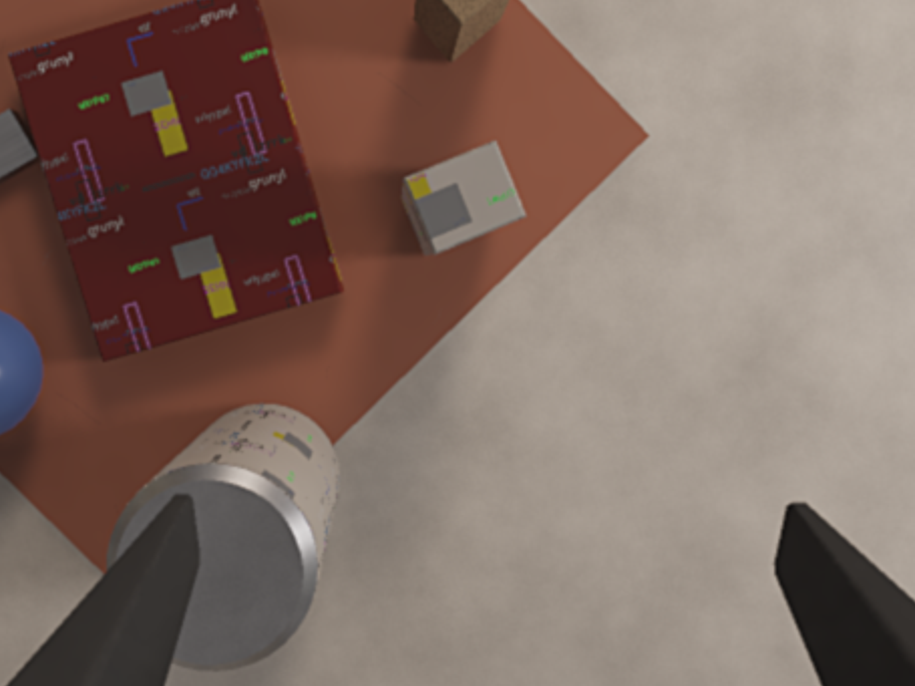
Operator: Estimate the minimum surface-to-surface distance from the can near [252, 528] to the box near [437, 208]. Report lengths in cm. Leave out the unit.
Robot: 8.7
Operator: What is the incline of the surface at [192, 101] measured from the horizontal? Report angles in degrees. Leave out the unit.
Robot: 0
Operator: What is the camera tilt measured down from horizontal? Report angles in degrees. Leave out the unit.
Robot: 83
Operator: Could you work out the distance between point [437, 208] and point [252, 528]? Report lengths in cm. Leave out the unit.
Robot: 11.7
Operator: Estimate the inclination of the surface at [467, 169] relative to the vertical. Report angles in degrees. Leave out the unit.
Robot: 90
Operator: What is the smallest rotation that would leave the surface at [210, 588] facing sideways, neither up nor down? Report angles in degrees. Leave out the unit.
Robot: 90
